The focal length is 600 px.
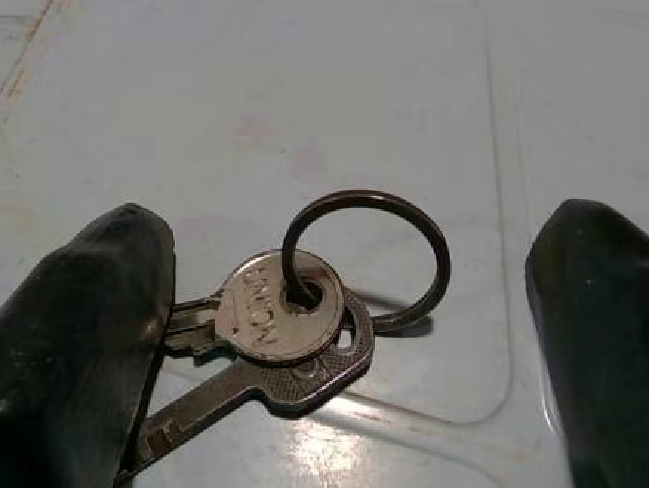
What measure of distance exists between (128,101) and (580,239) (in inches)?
3.65

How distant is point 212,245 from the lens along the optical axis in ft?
0.354

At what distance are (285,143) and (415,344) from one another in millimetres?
48

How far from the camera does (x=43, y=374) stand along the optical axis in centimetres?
6.1

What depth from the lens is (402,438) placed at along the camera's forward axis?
0.093 metres

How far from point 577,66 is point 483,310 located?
2.71 inches

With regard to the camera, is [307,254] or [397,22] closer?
[307,254]

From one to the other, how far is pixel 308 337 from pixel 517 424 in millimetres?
35

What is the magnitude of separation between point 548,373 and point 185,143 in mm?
79

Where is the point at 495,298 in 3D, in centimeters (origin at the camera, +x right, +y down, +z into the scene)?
(2.9, 0.9, 10.6)

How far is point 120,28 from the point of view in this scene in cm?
13.7

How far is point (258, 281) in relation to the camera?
102mm

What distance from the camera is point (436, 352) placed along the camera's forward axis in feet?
0.329

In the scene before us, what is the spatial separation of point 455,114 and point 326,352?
61 millimetres

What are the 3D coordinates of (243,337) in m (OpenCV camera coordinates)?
(-0.013, 0.015, 0.096)

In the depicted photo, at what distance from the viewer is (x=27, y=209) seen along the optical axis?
0.110 metres

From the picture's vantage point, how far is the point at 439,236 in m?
0.102

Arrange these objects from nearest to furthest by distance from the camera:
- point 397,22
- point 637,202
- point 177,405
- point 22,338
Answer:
point 22,338 → point 177,405 → point 637,202 → point 397,22

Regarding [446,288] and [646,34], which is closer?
[446,288]

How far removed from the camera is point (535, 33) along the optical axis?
0.467ft

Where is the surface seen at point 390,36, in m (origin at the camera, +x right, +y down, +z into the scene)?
(0.016, -0.049, 0.139)

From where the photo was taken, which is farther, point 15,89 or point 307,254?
point 15,89

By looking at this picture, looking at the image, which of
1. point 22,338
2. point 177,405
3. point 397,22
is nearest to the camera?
point 22,338
